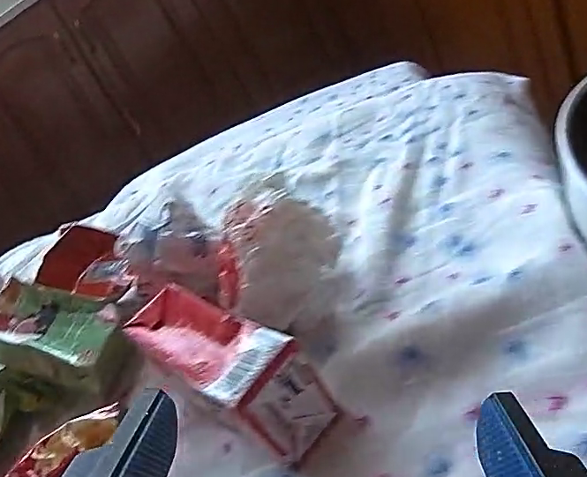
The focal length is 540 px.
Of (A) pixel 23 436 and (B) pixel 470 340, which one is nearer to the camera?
(B) pixel 470 340

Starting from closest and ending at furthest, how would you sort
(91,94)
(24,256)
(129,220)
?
(129,220)
(24,256)
(91,94)

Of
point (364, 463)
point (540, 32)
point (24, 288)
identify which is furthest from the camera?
point (540, 32)

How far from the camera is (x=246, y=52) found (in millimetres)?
1532

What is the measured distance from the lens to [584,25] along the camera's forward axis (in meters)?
0.644

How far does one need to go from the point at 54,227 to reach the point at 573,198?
1623 mm

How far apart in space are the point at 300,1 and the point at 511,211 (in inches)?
56.84

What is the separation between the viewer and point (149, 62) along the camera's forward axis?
1465 mm

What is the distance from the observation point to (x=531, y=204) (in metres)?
0.227

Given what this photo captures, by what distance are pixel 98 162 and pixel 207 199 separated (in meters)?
1.273

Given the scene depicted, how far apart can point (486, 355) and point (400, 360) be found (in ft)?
0.110

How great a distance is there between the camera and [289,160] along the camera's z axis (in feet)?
1.253

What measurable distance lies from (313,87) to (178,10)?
479mm

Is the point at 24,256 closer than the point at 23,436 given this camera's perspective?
No

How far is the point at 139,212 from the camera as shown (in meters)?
0.438

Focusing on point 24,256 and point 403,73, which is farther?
point 403,73

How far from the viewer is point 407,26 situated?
1.183 m

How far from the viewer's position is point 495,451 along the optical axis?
0.100m

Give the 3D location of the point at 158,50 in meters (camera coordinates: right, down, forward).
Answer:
(-0.389, -0.537, 1.458)

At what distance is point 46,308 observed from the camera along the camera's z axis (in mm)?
286

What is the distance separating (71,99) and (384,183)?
1.380 metres

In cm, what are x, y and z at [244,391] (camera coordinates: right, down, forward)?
(-1.6, 4.9, 17.0)

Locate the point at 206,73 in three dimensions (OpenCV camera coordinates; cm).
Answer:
(-25.5, -48.1, 152.6)
